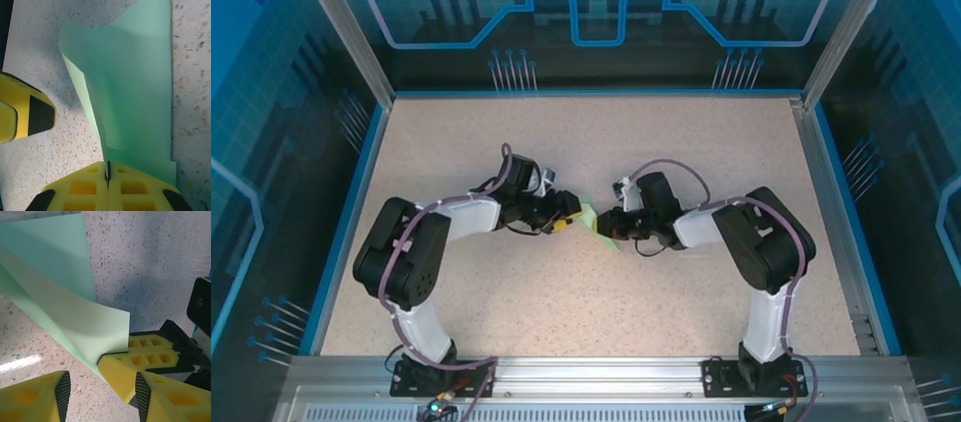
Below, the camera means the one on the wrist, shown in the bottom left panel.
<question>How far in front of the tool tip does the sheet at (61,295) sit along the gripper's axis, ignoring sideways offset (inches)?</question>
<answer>1.3 inches</answer>
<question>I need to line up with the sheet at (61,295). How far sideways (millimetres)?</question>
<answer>26 millimetres left</answer>
